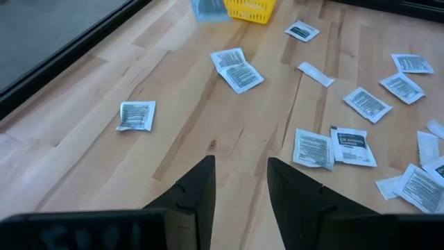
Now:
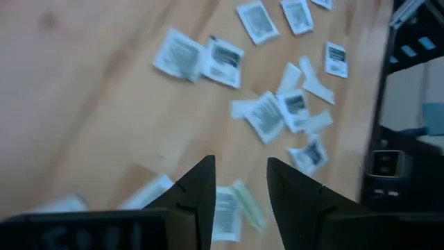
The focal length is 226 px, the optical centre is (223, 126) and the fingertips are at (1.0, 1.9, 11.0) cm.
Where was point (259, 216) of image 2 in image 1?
out of view
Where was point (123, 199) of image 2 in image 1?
out of view
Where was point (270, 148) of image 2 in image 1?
out of view
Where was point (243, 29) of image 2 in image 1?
[356, 114]
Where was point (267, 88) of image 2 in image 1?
[408, 161]
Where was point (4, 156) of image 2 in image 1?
out of view
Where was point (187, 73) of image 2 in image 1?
[323, 163]
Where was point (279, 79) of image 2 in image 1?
[416, 150]
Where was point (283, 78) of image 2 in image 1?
[420, 147]
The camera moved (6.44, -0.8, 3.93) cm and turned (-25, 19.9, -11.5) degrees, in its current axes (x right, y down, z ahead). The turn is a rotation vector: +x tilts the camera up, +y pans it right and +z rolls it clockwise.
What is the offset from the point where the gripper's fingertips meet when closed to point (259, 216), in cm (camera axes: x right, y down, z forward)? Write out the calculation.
Match in image 1: out of view, so can't triangulate
Depth ~ 26.7 cm
Right of the camera = (x - centre x) * depth / focal length = (259 - 223) * 26.7 / 226 = 4.3 cm
Down from the camera = (y - centre y) * depth / focal length = (216 - 126) * 26.7 / 226 = 10.6 cm
From the fingertips = (right, down, depth) - fingertips = (4.3, 10.6, 26.7) - (1.0, 1.9, 11.0) = (3.3, 8.7, 15.7) cm
Between the fingers? no
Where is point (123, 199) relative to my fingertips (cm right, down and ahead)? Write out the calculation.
Match in image 1: out of view, so can't triangulate
Depth ~ 21.2 cm
Right of the camera ~ -9.6 cm
Down from the camera ~ 6.9 cm
From the fingertips = (right, down, depth) - fingertips = (-9.6, 6.9, 21.2) - (1.0, 1.9, 11.0) = (-10.6, 5.0, 10.2) cm
Between the fingers? no
